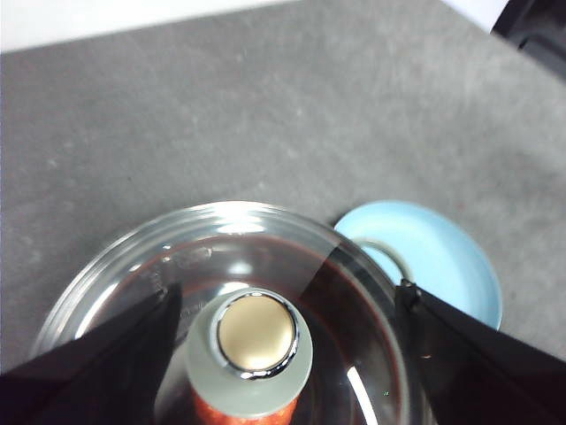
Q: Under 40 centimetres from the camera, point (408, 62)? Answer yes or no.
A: No
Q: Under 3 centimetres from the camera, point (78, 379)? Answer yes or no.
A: No
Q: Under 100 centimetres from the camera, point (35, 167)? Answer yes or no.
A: Yes
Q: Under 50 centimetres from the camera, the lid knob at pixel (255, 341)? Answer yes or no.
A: Yes
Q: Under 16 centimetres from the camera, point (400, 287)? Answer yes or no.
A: Yes
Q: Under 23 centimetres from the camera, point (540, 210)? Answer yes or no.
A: No
